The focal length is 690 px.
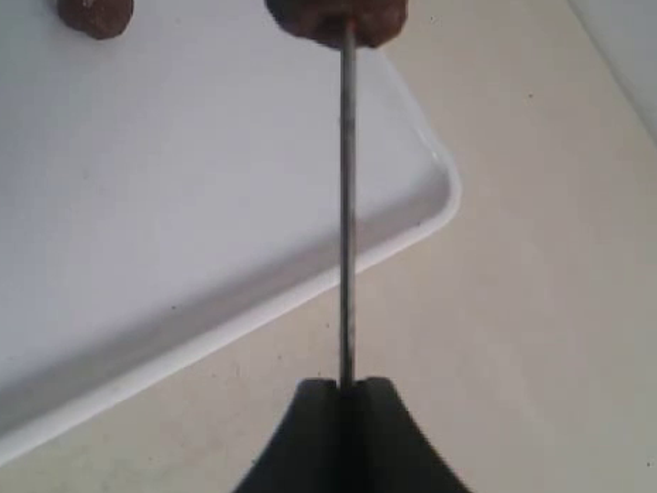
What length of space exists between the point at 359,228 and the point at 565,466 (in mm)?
129

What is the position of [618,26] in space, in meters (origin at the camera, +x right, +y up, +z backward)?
(0.180, 0.137, -0.433)

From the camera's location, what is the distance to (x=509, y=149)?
14.05 inches

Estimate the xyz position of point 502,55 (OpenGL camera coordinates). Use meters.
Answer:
(0.097, 0.107, -0.388)

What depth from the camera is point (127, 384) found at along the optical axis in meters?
0.20

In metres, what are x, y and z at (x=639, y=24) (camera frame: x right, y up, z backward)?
(0.189, 0.135, -0.423)

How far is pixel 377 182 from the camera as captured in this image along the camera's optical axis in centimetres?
29.8

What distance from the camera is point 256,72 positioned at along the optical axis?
0.944ft

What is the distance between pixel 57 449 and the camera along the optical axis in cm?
19.6

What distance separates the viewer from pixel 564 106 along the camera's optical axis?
1.310ft

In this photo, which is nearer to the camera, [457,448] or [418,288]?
[457,448]

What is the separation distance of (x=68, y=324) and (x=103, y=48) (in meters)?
0.10

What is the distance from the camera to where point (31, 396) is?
0.20 m

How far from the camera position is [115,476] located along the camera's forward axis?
0.658 ft

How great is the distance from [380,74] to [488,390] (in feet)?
0.49

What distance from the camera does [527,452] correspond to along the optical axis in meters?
0.28

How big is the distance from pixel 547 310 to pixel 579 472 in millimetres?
71

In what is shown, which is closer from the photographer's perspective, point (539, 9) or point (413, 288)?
point (413, 288)

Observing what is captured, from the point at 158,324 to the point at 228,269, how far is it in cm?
3.3

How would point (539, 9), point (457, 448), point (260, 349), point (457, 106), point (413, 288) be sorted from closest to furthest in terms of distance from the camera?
point (260, 349), point (457, 448), point (413, 288), point (457, 106), point (539, 9)

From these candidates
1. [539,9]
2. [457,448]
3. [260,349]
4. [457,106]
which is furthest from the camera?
[539,9]

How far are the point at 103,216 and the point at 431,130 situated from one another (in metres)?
0.16
